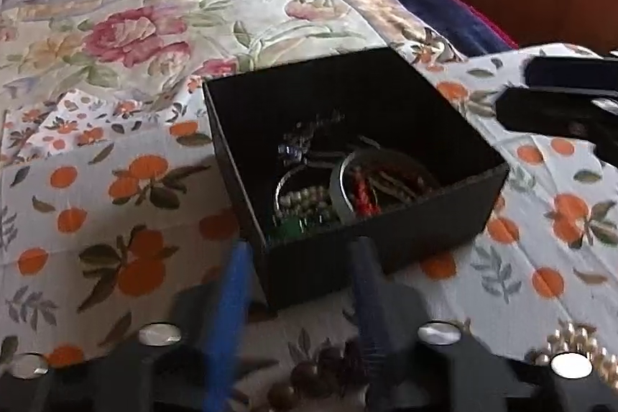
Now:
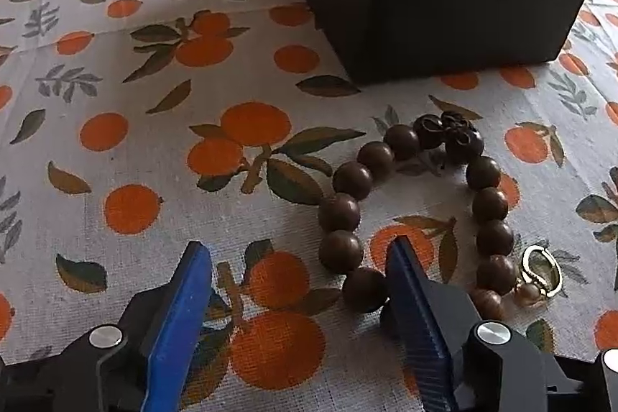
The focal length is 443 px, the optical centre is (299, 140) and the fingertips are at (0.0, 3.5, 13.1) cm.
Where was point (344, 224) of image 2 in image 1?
out of view
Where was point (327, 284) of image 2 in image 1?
out of view
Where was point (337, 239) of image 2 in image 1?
out of view
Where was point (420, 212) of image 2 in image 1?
out of view
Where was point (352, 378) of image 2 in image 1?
out of view
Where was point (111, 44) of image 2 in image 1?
[63, 266]
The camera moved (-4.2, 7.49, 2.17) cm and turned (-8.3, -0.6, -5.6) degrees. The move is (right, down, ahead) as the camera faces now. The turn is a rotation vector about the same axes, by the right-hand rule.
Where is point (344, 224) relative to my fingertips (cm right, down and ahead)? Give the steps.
Match in image 1: out of view, so can't triangulate
Depth by eye ≈ 13.9 cm
Right of the camera = (x - centre x) × depth / focal length = (344 - 299) × 13.9 / 443 = 1.4 cm
Down from the camera = (y - centre y) × depth / focal length = (224 - 140) × 13.9 / 443 = 2.6 cm
Offset = (right, down, depth) - fingertips = (1.4, 2.6, 13.9) - (0.0, 3.5, 13.1) = (1.4, -0.9, 0.8) cm
Is that point where the fingertips would close? maybe
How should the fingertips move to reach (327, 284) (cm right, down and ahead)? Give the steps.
Match in image 1: out of view, so can't triangulate
Depth by eye ≈ 13.3 cm
Right of the camera ≈ 0.9 cm
Down from the camera ≈ 4.5 cm
Offset = (right, down, depth) - fingertips = (0.9, 4.5, 13.3) - (0.0, 3.5, 13.1) = (0.9, 1.0, 0.2) cm
Is that point where the fingertips would close? maybe
